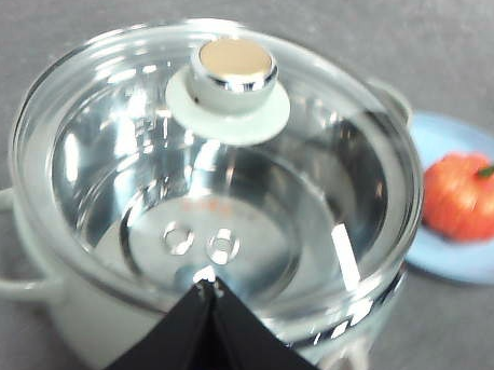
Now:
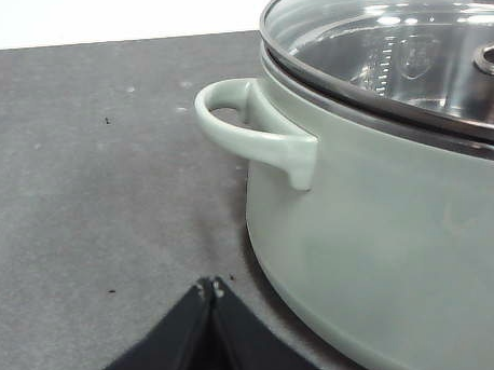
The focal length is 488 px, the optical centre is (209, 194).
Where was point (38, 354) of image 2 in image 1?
out of view
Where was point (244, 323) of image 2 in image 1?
on the gripper
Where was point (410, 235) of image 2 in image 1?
hidden
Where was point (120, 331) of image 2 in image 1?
out of view
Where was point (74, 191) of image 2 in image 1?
out of view
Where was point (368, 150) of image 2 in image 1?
[96, 300]
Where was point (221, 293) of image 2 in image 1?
on the gripper
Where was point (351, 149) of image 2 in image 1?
[85, 295]
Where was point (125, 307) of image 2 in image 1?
out of view
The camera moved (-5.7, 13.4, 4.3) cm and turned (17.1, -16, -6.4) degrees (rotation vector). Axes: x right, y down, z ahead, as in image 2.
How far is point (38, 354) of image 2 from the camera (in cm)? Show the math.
Match in image 1: out of view, so can't triangulate
Estimated depth ~ 26.5 cm
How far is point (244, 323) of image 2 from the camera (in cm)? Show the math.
Match in image 1: it moves with the camera, so can't triangulate
Estimated depth ~ 10.2 cm
